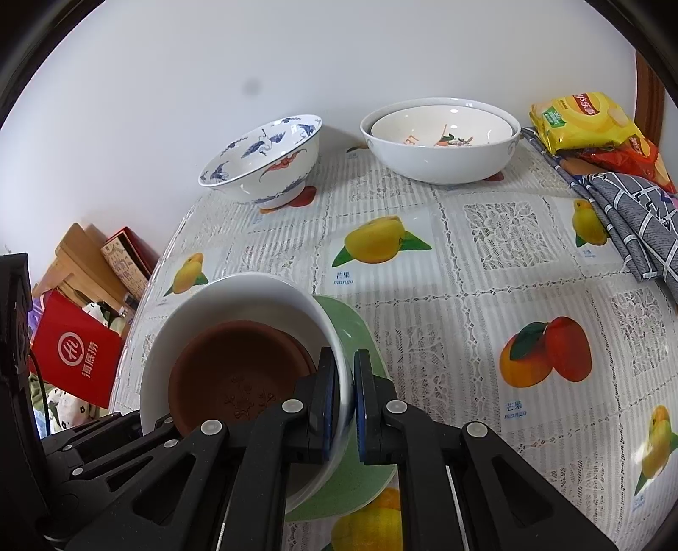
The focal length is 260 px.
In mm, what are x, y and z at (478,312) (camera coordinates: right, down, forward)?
(99, 17, 175)

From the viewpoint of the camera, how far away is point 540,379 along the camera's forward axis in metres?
0.133

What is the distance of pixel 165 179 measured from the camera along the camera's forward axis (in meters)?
0.414

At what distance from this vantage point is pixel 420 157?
0.706 ft

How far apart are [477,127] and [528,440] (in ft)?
1.182

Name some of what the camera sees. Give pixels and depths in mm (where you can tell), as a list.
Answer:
- brown clay dish (228,363): 126 mm
- blue crane-patterned bowl (263,157): 361 mm
- green plate (356,335): 159 mm
- white bowl (236,293): 135 mm
- grey checked cloth (635,221)

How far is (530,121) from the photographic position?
28.6 cm

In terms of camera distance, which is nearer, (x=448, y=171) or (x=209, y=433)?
(x=209, y=433)

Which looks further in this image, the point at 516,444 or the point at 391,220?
the point at 391,220

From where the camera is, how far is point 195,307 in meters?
0.133

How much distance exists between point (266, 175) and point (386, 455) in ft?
0.880

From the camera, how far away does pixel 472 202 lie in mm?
231

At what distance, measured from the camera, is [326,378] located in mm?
91

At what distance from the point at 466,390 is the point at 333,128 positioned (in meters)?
0.393

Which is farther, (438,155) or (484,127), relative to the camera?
(484,127)

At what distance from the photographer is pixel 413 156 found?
0.716 ft

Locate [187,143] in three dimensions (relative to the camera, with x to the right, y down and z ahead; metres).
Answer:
(-0.286, -0.265, 0.360)

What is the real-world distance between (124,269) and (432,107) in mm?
823
